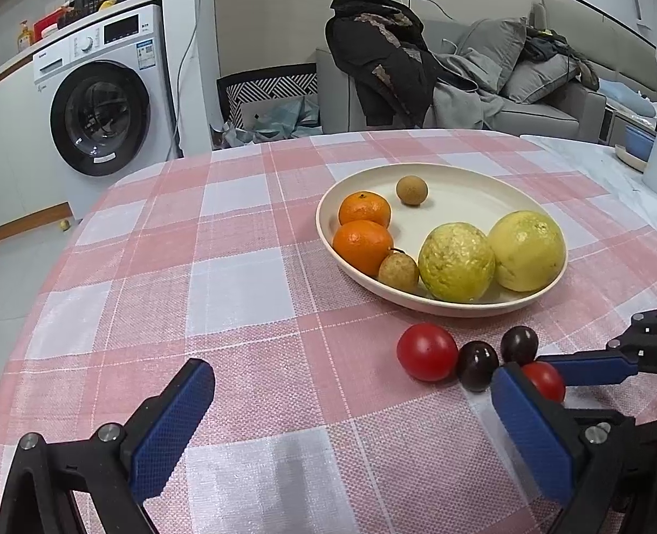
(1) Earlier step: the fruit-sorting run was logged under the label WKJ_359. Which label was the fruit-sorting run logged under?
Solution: It was logged under the label WKJ_359.
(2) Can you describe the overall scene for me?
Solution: A table with a checked cloth holds a plate of fruit, with a few small red and dark fruits lying on the cloth nearby. Black gripper fingers with blue pads reach in from the lower edges. Behind the table are a front-loading washing machine and a grey sofa with clothes and cushions on it.
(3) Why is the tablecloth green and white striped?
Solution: It isn't green and white striped; the tablecloth has a pink and white checked pattern.
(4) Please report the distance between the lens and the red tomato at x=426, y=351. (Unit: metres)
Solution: 0.148
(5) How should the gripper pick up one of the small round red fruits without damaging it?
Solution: Close the padded fingers slowly around its sides with light force, since it could bruise or split if squeezed hard.
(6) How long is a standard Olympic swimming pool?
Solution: 50 metres
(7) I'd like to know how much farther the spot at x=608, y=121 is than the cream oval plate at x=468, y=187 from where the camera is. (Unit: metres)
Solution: 0.900
